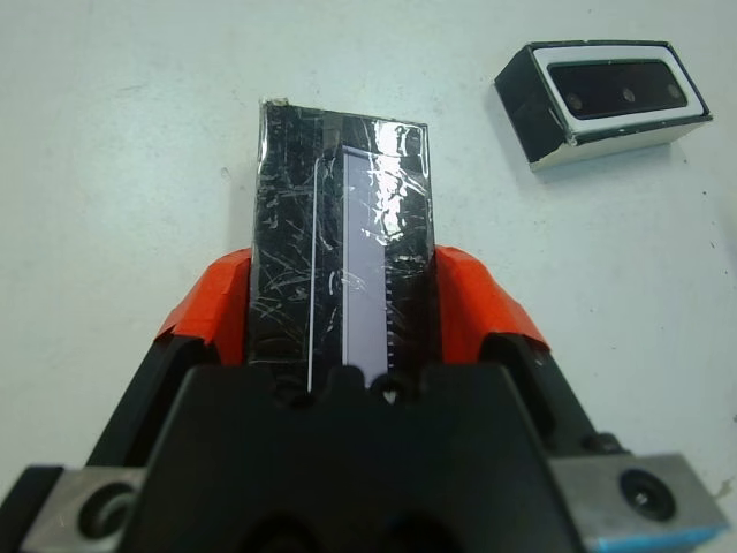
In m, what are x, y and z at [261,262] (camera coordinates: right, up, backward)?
(-0.026, 0.009, -0.108)

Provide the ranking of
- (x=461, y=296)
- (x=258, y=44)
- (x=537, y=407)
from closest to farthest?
(x=537, y=407)
(x=461, y=296)
(x=258, y=44)

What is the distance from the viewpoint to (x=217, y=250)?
5.82 inches

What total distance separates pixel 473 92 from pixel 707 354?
0.209 meters

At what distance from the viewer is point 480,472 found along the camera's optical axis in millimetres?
47

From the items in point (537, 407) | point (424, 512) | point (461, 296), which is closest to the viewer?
point (424, 512)

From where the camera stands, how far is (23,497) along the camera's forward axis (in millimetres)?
49

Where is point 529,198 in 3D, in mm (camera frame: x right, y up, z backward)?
(101, 50, -191)

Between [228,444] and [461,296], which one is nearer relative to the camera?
[228,444]

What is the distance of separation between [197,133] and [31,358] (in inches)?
4.38

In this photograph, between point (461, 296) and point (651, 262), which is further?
point (651, 262)

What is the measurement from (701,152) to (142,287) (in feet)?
1.173

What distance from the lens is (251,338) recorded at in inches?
3.99

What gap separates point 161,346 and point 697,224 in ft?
1.018

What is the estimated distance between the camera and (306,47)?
0.573 ft

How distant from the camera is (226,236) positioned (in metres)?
0.150

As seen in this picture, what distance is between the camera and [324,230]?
0.113m

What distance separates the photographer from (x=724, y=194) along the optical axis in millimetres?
233

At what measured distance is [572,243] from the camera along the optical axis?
0.632 feet

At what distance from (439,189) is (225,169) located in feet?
0.343

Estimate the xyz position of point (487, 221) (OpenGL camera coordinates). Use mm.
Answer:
(74, 36, -182)

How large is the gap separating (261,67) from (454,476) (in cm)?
18.8

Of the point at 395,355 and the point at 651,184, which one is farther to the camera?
the point at 651,184
